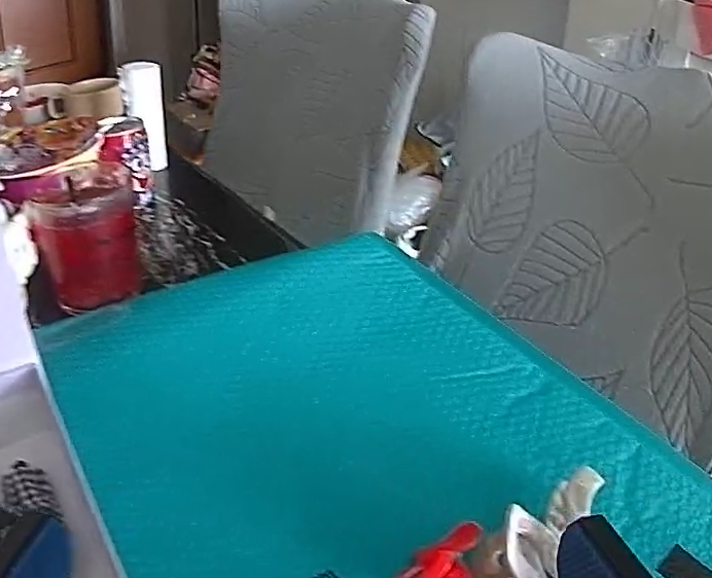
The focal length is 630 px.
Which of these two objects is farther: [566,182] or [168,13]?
[168,13]

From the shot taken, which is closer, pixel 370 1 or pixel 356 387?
pixel 356 387

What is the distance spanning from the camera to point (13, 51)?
2.382ft

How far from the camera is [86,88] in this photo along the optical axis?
802 mm

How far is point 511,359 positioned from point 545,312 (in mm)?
157

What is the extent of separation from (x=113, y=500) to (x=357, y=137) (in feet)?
1.99

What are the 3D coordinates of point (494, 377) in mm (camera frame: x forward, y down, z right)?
(428, 61, 96)

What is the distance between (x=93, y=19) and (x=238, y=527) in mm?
3984

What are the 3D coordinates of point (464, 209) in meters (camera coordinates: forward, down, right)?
(0.633, -0.081, 0.110)

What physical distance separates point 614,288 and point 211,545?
0.41m

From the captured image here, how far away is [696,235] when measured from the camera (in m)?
0.50

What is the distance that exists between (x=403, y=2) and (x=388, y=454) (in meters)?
0.63

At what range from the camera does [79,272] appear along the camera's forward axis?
18.04 inches

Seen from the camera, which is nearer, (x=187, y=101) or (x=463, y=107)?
(x=463, y=107)

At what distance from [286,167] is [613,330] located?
1.785ft

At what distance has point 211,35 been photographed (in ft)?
9.44

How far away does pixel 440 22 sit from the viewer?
2207 mm

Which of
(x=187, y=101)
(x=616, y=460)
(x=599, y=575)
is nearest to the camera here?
(x=599, y=575)

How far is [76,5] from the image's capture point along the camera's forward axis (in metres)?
3.37

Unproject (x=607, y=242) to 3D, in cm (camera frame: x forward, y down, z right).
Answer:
(55.0, -4.6, 23.2)

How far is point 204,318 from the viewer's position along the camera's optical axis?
46.2cm

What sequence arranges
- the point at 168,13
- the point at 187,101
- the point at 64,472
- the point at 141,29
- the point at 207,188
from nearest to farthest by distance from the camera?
the point at 64,472
the point at 207,188
the point at 187,101
the point at 168,13
the point at 141,29

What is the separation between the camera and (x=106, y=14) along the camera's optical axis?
341.2cm
